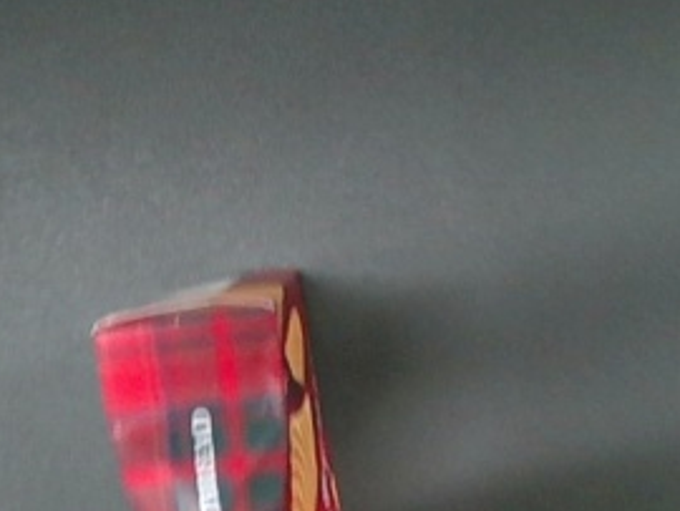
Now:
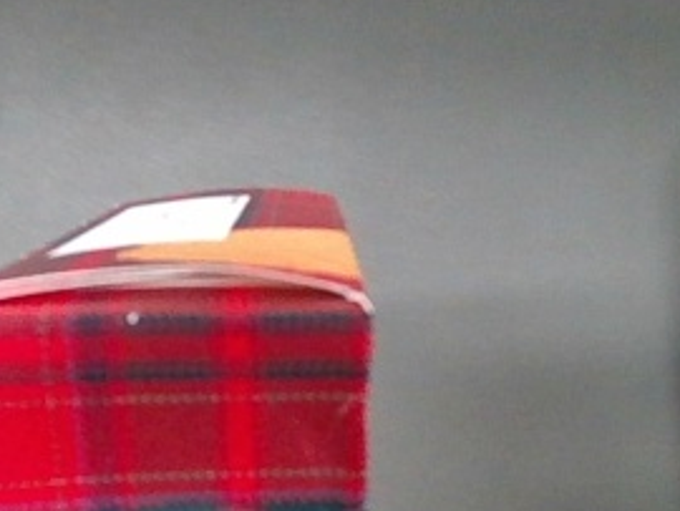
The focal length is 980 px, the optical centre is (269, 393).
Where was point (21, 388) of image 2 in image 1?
moved
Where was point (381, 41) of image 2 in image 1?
out of view
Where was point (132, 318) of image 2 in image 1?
moved
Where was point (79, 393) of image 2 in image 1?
moved
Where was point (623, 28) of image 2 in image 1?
out of view
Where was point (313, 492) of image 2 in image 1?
moved
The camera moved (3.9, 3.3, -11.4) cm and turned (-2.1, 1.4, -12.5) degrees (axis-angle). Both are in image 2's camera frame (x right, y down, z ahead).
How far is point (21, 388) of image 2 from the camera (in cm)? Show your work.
In image 1: it moved, so can't triangulate
Estimated depth ≈ 8.7 cm
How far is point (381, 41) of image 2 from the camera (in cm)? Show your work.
In image 1: out of view, so can't triangulate
Estimated depth ≈ 40.6 cm
